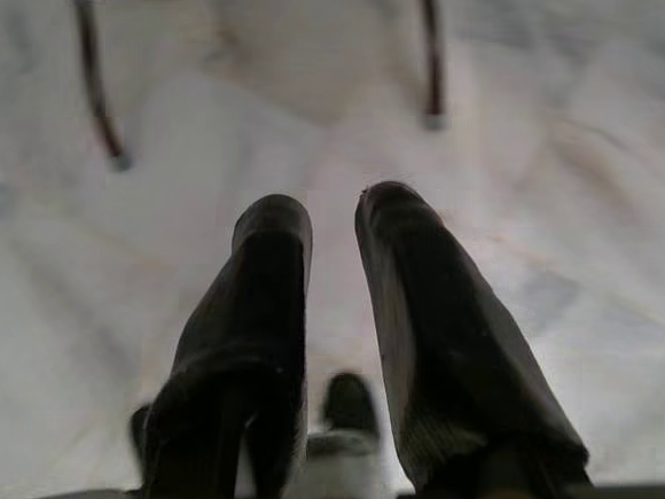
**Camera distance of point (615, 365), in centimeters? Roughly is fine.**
~60 centimeters

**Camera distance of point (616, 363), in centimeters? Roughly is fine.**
~60 centimeters

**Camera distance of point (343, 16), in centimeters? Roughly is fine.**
~74 centimeters

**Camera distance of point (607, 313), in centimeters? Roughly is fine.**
~61 centimeters

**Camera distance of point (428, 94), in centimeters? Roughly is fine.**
~62 centimeters

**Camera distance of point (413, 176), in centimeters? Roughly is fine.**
~64 centimeters

